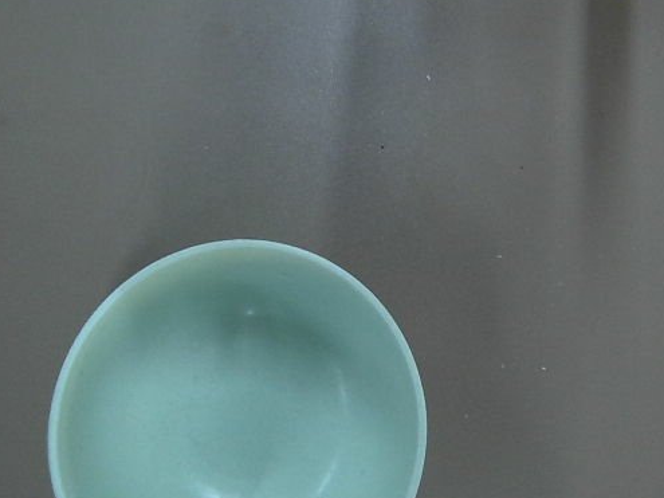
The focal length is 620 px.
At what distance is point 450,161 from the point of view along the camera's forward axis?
0.304 meters

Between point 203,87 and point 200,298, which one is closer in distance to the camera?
point 200,298

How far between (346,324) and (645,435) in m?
0.151

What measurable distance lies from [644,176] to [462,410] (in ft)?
0.484

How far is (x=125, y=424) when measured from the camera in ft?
0.842

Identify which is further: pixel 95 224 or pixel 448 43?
pixel 448 43

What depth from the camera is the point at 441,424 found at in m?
0.282

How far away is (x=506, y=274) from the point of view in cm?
29.6

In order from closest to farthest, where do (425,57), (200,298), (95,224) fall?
(200,298)
(95,224)
(425,57)

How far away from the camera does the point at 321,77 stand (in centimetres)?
30.9

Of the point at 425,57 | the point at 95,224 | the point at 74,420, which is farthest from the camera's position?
the point at 425,57

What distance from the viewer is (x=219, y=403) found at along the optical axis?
275mm

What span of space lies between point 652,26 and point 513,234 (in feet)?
0.455

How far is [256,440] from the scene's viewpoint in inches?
10.77

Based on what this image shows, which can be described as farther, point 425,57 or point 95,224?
point 425,57

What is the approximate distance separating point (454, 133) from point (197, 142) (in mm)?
126

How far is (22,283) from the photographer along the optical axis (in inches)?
11.18

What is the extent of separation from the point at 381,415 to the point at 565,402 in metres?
0.095

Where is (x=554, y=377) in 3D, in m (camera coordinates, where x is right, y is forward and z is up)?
(0.103, 0.288, -0.060)

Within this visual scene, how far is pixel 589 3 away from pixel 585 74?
4.1 centimetres

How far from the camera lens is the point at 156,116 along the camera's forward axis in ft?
0.989

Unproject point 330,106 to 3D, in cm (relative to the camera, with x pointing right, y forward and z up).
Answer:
(-0.1, 30.7, 7.1)

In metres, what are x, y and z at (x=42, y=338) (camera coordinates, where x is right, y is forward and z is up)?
(-0.131, 0.280, -0.040)
